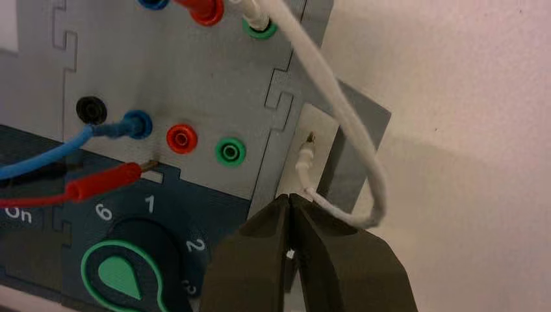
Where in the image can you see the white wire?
(351, 123)

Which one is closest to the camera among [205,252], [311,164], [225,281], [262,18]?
[225,281]

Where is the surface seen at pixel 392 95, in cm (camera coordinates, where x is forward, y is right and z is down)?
(13.2, 5.8, -3.0)

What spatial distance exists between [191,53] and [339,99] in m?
0.066

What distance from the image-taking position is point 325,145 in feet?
0.398

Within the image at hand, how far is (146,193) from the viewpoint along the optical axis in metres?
0.140

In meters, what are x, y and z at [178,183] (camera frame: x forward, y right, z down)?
(0.137, -0.046, 0.013)

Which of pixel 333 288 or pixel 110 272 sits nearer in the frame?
pixel 333 288

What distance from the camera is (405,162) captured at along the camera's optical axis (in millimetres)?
141

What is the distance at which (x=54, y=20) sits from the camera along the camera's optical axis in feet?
0.396

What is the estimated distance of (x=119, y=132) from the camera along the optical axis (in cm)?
11.3

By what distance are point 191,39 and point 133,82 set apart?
3.4 cm

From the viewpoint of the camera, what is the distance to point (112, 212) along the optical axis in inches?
5.76

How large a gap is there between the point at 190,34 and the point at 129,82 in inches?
1.43

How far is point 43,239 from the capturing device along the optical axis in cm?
15.8

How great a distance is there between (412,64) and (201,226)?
0.425 ft

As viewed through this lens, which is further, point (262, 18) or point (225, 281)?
point (262, 18)

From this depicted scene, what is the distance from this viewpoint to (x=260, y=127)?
122 millimetres
